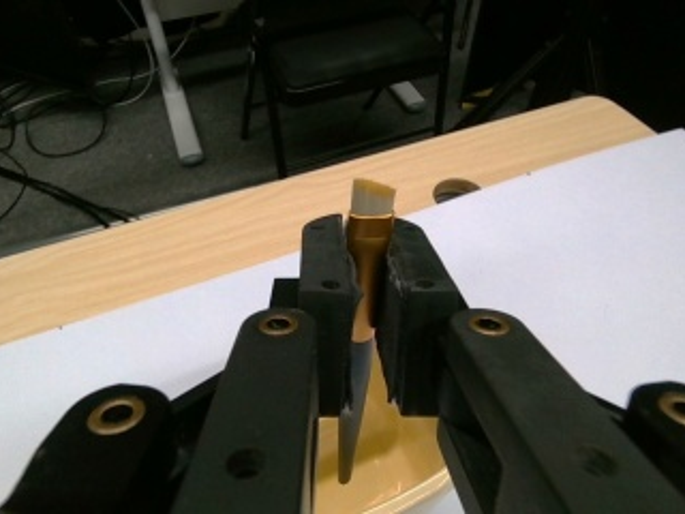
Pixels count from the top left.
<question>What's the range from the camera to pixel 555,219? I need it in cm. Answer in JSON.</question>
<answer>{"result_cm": 39.3}</answer>
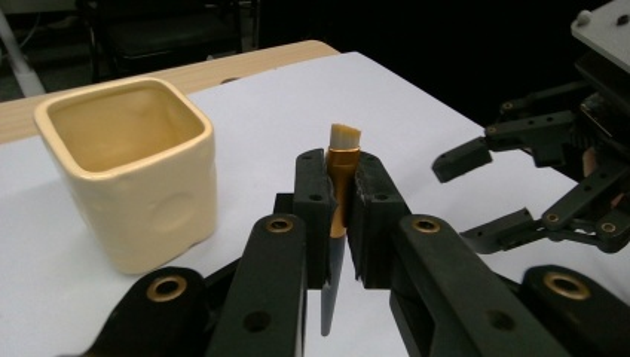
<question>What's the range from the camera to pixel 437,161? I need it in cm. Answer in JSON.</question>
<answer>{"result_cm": 24.3}</answer>
